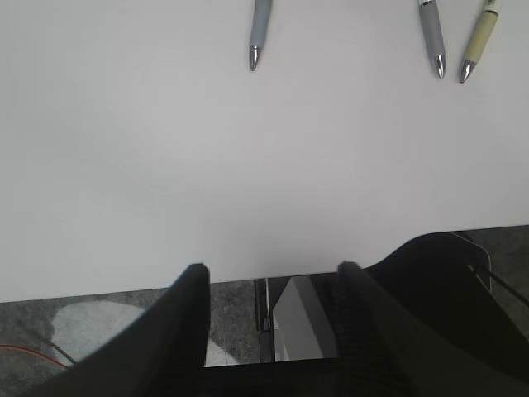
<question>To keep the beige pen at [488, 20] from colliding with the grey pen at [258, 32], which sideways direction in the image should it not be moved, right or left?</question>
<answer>left</answer>
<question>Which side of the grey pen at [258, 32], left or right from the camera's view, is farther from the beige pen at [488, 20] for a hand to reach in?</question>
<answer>left</answer>
